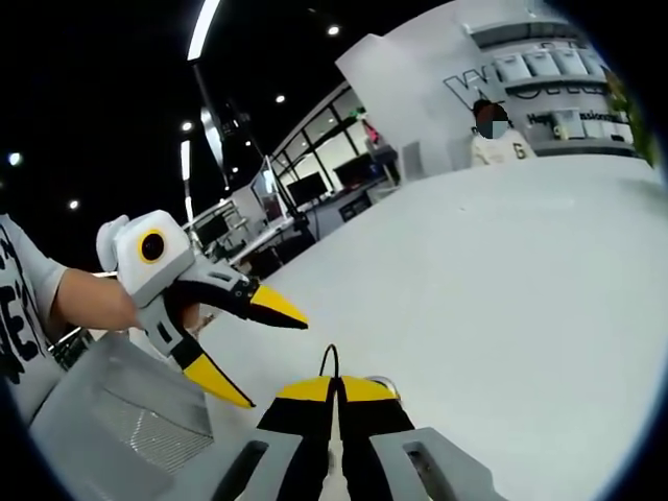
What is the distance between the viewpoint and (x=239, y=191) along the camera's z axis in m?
4.098

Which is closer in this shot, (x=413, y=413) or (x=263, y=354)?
(x=413, y=413)

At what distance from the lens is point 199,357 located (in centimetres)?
12.0

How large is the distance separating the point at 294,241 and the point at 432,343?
219.0 centimetres

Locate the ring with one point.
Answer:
[329, 360]

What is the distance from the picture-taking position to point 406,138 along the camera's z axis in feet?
6.314

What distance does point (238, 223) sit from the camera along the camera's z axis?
157.77 inches

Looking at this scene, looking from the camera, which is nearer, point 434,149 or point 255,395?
point 255,395

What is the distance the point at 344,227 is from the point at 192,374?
2.235 feet

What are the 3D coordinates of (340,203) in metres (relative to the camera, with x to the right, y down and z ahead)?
(0.041, -0.581, 2.022)

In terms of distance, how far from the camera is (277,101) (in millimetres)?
2514

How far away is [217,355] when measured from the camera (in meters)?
0.351

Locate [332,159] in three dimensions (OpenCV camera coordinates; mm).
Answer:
(-69, -1848, 3560)

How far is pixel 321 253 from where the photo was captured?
603mm

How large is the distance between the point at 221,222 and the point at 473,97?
343.1cm

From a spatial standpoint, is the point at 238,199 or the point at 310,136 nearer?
the point at 310,136

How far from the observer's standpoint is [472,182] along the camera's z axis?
1.740 feet

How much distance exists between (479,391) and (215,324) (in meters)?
0.591
